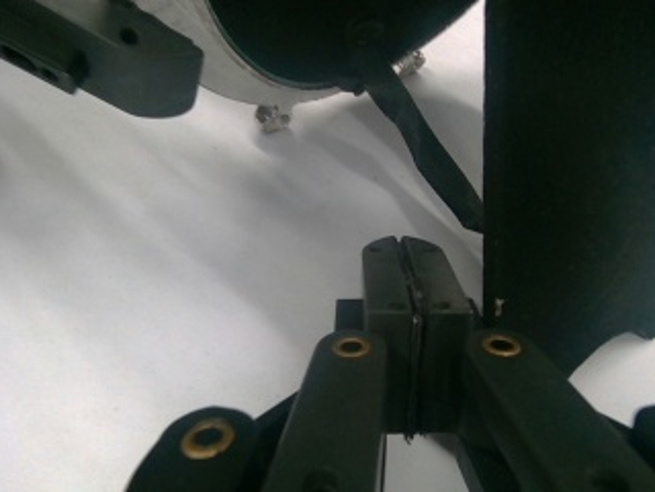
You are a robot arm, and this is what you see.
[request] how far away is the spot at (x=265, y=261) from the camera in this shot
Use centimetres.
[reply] It's 12.9 cm away.
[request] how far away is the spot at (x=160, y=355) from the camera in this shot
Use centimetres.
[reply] It's 11.6 cm away.
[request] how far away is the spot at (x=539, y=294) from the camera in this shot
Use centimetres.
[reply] It's 8.0 cm away.
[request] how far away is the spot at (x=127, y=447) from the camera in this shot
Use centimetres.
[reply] It's 10.4 cm away.
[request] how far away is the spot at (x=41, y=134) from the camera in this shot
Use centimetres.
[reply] It's 16.1 cm away.
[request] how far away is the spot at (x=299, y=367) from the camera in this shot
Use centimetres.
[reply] It's 11.2 cm away.
